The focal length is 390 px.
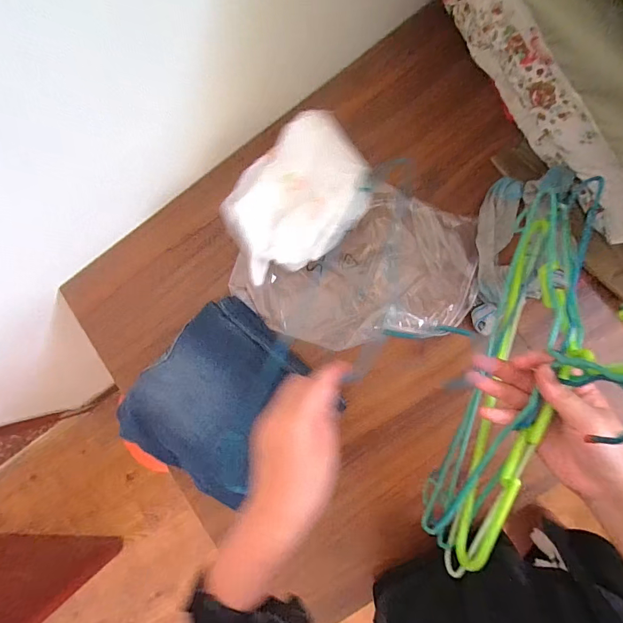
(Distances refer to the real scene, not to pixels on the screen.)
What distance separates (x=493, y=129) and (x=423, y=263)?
8.96 inches

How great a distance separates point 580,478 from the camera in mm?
323

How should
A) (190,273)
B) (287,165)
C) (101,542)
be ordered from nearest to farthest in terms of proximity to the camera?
(287,165), (190,273), (101,542)

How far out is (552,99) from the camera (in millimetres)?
484

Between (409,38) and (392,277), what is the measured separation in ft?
1.275

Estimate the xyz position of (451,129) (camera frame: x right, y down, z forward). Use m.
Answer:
(0.216, -0.283, 0.605)

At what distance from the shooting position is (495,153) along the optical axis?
0.590 metres

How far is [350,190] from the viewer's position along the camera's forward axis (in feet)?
1.571

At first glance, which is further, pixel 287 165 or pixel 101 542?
pixel 101 542

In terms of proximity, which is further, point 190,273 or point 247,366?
point 190,273

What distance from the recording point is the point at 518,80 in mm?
503

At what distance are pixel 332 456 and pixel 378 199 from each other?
0.415 metres

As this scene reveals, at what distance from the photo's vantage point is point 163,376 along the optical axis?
0.598m

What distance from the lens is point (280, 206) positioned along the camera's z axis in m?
0.528

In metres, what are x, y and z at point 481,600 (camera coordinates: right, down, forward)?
(0.172, 0.292, 0.394)

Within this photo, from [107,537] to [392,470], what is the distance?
1350 mm

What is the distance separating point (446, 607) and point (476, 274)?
0.405m

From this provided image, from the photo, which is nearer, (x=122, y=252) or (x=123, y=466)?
(x=122, y=252)

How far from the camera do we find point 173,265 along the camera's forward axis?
0.656m

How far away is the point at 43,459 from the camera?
1.539 metres

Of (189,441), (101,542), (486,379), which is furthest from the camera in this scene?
(101,542)

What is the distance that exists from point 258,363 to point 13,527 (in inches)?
60.48

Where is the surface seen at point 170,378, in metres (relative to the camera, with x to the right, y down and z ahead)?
(-0.215, 0.102, 0.596)
